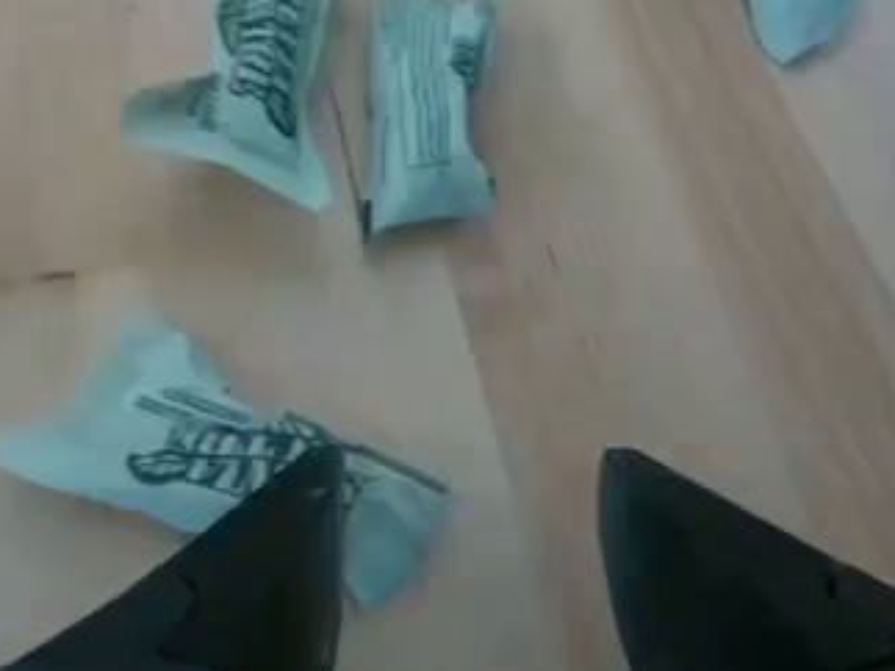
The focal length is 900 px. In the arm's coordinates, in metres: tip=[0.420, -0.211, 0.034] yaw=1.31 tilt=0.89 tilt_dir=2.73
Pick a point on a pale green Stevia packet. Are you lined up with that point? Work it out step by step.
Pale green Stevia packet: at (430, 31)
Where the gripper would land if lowered straight down: (444, 529)
Gap right in the image: about -0.004 m
Gap up in the image: about 0.079 m
Image right, in the arm's axes = (cos(yaw), sin(yaw)) = (cos(1.31), sin(1.31)) = (0.258, 0.966)
Image up, in the arm's axes = (-sin(yaw), cos(yaw)) = (-0.966, 0.258)
Move = gap right * image right + gap up * image up = -0.004 * (0.258, 0.966) + 0.079 * (-0.966, 0.258) = (-0.077, 0.017) m
Goal = tip + move = (0.420, -0.211) + (-0.077, 0.017) = (0.343, -0.194) m
Length of the move = sqrt((-0.077)^2 + 0.017^2) = 0.079 m
Lined up (within 0.02 m)? 0.079 >= 0.02, so no
